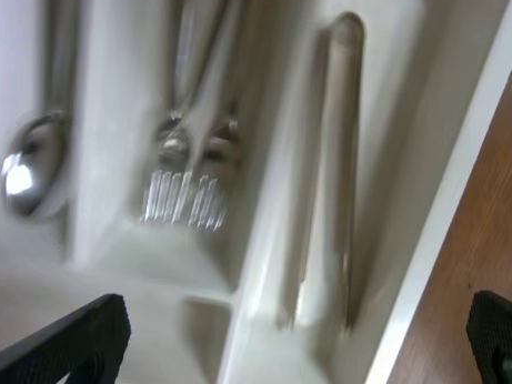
Operator: In this photo, which way should my eyes move to go from the metal spoon @ (34, 162) to the slim metal utensil @ (168, 185), left or right?
Robot: right
Operator: To approach the metal spoon @ (34, 162) from the side facing the slim metal utensil @ (168, 185), do I come in from the left or right, in the camera view?
Robot: right
